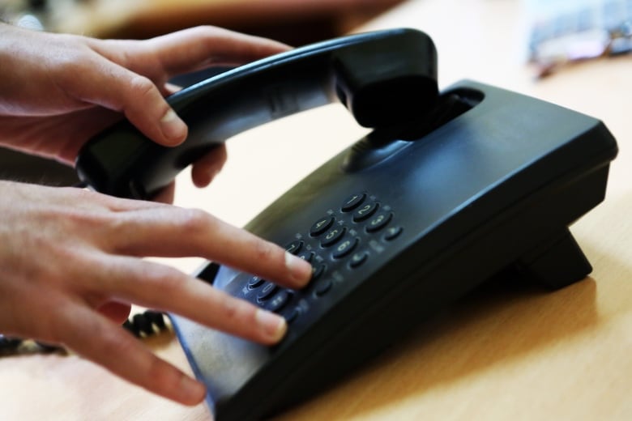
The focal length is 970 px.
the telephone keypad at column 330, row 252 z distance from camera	39.8 centimetres.
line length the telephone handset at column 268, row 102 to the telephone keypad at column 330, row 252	14.7 centimetres.
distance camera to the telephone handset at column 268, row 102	52.1 centimetres.
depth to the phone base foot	40.3 centimetres.
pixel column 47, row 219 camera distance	40.2 centimetres.
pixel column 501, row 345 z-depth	38.8 centimetres.
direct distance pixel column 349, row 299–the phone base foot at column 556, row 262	9.3 centimetres.
